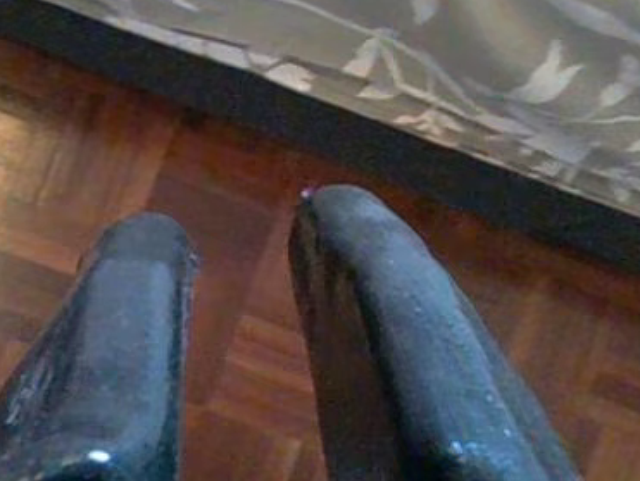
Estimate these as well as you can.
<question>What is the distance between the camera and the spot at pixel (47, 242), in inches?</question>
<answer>About 25.4 inches from the camera.</answer>
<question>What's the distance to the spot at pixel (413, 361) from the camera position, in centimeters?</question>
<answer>Estimated at 6.2 centimeters.</answer>
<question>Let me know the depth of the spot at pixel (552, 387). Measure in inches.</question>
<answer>Looks like 31.5 inches.</answer>
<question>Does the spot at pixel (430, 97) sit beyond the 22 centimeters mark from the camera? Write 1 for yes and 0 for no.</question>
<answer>1</answer>
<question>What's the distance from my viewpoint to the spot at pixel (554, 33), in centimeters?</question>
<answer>Somewhere near 40.5 centimeters.</answer>
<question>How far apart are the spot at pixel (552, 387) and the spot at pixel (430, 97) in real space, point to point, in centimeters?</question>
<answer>Just about 44.1 centimeters.</answer>
